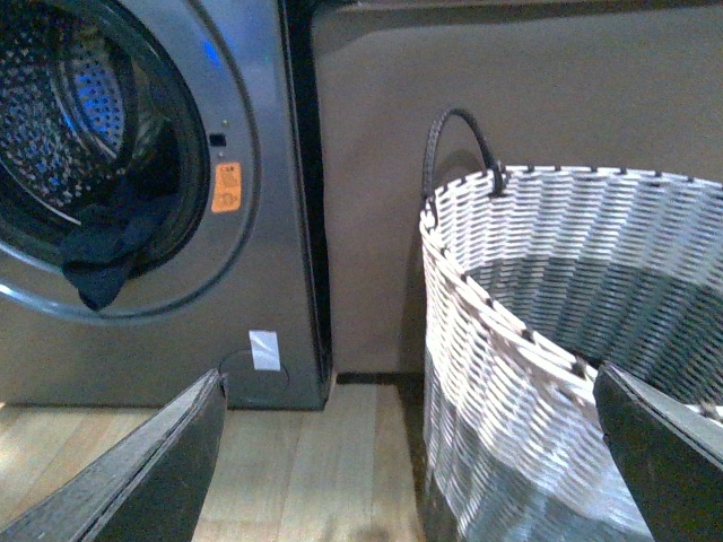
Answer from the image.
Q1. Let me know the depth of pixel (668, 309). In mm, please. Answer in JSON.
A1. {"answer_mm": 569}

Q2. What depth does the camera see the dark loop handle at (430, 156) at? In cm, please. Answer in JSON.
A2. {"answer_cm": 45.1}

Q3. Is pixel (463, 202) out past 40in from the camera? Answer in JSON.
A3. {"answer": false}

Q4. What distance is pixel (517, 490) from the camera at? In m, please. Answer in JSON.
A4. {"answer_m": 0.327}

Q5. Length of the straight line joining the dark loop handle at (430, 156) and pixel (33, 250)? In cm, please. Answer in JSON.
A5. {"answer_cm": 57.2}

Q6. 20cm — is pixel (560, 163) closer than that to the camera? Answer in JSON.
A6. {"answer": false}

